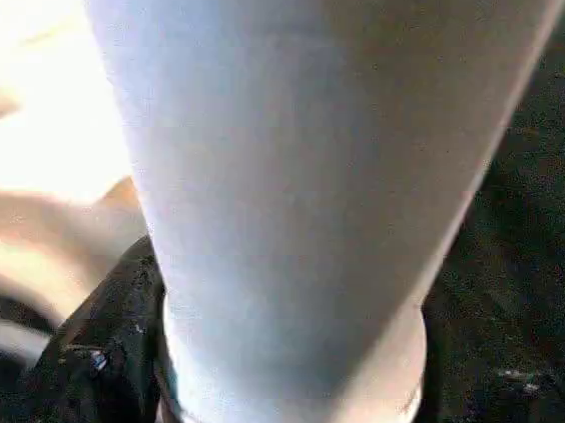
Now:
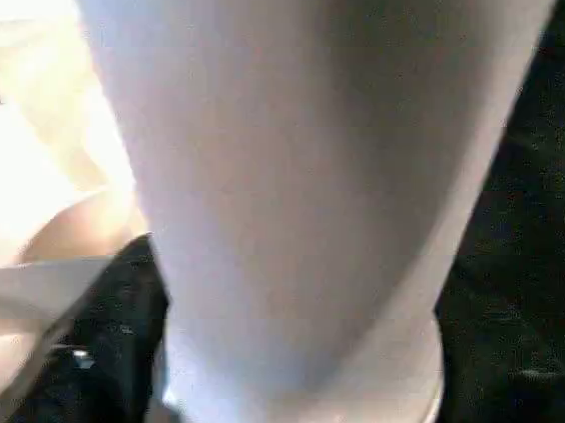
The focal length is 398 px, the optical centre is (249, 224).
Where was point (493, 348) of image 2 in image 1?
on the gripper
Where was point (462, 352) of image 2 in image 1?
on the gripper
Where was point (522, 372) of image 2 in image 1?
on the gripper
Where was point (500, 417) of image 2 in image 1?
on the gripper
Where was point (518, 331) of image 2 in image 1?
on the gripper
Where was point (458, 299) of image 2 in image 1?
on the gripper
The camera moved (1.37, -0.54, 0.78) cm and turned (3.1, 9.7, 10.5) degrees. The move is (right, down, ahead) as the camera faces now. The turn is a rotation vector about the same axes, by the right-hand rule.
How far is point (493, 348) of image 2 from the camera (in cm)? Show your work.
Match in image 1: it moves with the camera, so can't triangulate
Depth ≈ 6.3 cm
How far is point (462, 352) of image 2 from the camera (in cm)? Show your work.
Match in image 1: it moves with the camera, so can't triangulate
Depth ≈ 6.6 cm
